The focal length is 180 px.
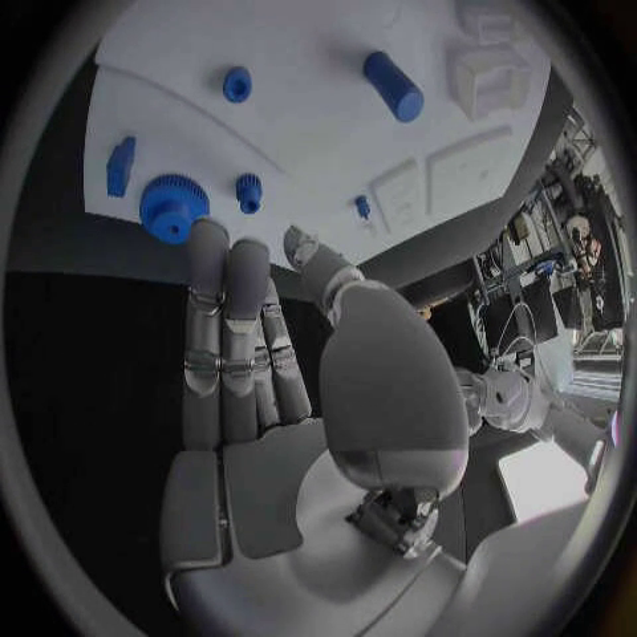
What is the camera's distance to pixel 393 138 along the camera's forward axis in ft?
0.34

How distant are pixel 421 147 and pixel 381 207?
70mm

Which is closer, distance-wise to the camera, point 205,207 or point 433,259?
point 205,207

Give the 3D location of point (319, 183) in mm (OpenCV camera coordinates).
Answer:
(5, -95, 142)

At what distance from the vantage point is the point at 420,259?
1.320 feet

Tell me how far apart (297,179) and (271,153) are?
33 mm

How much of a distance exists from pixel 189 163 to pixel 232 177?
1.35 inches

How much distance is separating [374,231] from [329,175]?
0.12 meters

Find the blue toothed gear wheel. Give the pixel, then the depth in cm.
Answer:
(173, 207), 9.5 cm

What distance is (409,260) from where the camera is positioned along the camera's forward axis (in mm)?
393

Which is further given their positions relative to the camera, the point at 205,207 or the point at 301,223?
the point at 301,223

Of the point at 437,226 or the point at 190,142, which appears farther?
the point at 437,226

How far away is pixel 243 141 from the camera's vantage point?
0.09 metres

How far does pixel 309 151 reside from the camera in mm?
110

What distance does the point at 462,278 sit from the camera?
3.284 feet

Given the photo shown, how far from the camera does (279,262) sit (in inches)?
9.51

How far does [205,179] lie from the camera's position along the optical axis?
0.10 meters

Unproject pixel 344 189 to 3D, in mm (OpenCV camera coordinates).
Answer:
(29, -99, 154)
